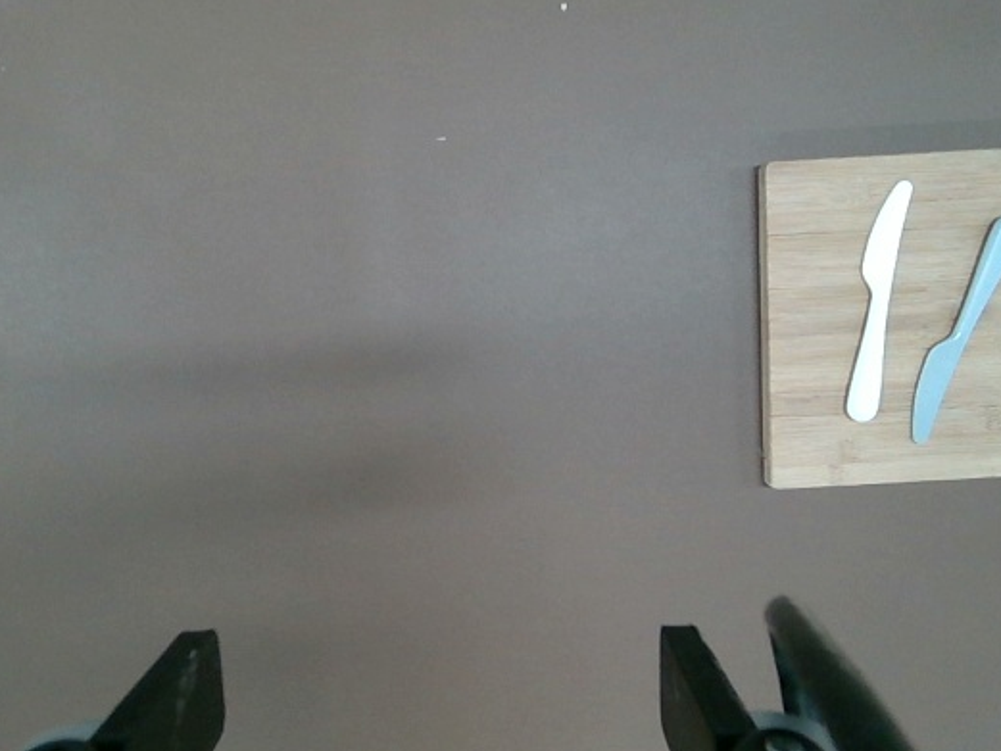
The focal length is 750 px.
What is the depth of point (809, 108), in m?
0.53
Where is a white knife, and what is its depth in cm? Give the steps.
Position in the image: (878, 260)
Endpoints: (857, 421), (892, 189)
Span in the image = sqrt((892 - 857)^2 + (421 - 189)^2) = 235 px
Actual span ≈ 16.7 cm
Depth = focal length * actual span / span in the image = 750 * 16.7 / 235 = 53.3 cm
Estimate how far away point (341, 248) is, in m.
0.54
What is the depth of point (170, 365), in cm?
55.2
